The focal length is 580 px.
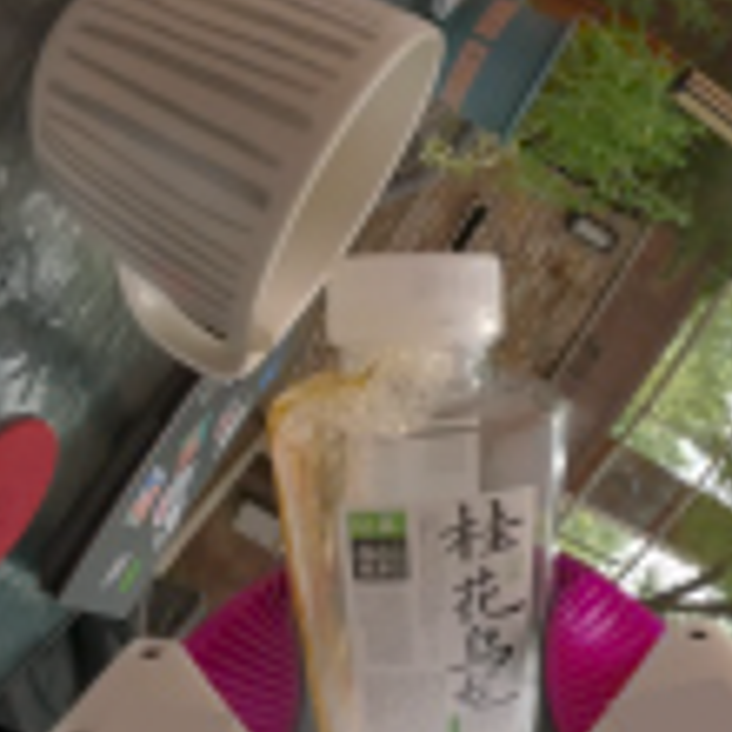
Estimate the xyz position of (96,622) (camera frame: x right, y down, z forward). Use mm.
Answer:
(-308, 290, 555)

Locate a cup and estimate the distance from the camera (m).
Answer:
(236, 129), 0.103 m

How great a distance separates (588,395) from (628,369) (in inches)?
12.29

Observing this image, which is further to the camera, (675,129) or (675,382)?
(675,382)

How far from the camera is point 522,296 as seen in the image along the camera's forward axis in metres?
3.493

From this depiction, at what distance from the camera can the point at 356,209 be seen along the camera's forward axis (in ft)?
0.580

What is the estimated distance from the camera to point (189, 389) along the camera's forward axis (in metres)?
0.361

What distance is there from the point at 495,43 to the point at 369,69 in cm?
42.2

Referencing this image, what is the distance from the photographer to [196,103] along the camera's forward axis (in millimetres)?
104

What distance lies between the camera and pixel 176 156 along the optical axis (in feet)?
0.352

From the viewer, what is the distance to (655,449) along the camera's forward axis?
344.3cm

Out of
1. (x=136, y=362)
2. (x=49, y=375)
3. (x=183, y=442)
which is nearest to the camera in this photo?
(x=49, y=375)

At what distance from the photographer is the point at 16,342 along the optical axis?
0.626ft

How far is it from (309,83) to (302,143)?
0.013 meters

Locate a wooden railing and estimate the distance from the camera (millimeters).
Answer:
[608, 282], 3298 millimeters

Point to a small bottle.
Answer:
(422,549)

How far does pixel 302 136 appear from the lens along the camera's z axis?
0.100 meters

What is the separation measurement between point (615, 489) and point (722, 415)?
0.869 meters

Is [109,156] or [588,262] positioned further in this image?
[588,262]

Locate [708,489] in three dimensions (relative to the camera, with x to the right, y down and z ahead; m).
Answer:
(2.273, 0.876, 3.366)
